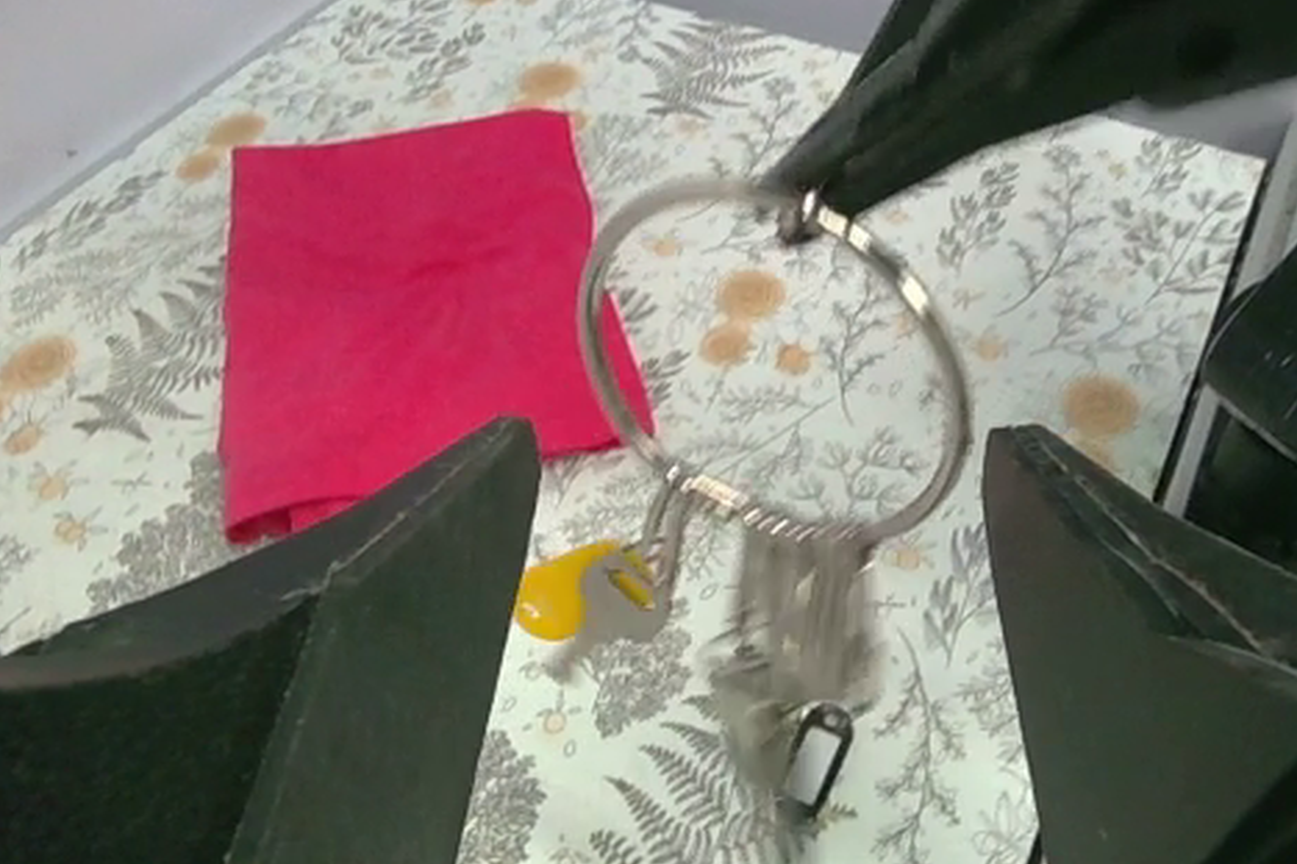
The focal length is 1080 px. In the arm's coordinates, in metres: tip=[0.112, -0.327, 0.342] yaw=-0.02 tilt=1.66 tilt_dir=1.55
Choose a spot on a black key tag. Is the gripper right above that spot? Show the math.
Black key tag: pixel (826, 732)
Where the gripper would land: below the image
Offset right in the image ≈ 0.018 m
Offset up in the image ≈ 0.100 m
Image right, in the arm's axes = (cos(yaw), sin(yaw)) = (cos(-0.02), sin(-0.02)) = (1.000, -0.020)
Image up, in the arm's axes = (-sin(yaw), cos(yaw)) = (0.020, 1.000)
Move = offset right * image right + offset up * image up = 0.018 * (1.000, -0.020) + 0.100 * (0.020, 1.000) = (0.020, 0.100) m
Goal = tip + move = (0.112, -0.327) + (0.020, 0.100) = (0.132, -0.227) m
Length of the move = sqrt(0.020^2 + 0.100^2) = 0.102 m
Lined up (within 0.02 m)? 0.102 >= 0.02, so no
